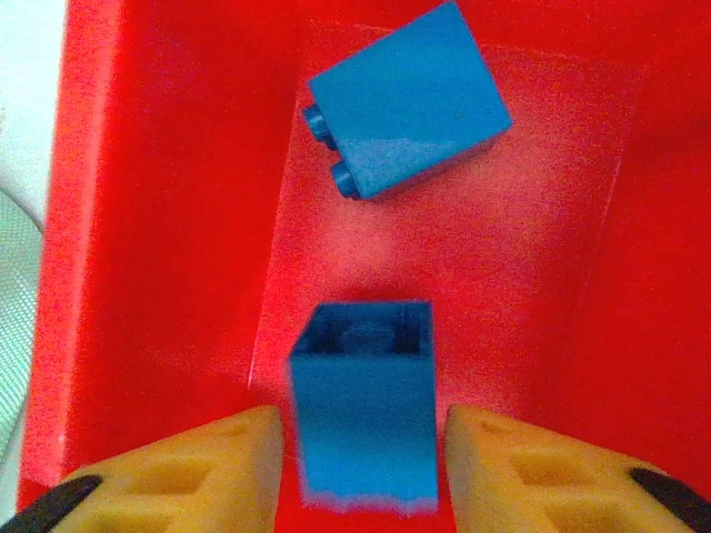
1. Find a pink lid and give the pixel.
I can't tell, because I don't see any pink lid.
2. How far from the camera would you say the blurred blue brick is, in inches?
The camera is 3.8 in from the blurred blue brick.
